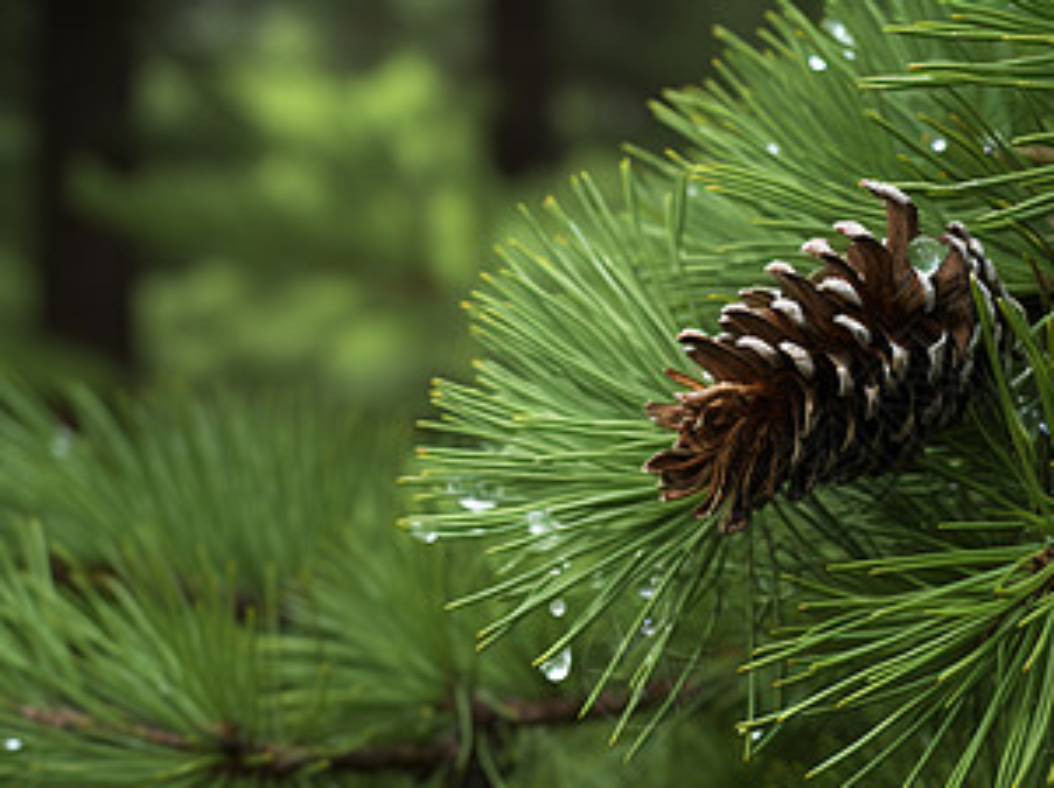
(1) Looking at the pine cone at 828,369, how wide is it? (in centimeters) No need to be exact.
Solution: Approximately 3 centimeters
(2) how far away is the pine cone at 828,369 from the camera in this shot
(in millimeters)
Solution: Approximately 323 millimeters
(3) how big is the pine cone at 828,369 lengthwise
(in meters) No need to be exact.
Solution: Approximately 0.06 meters
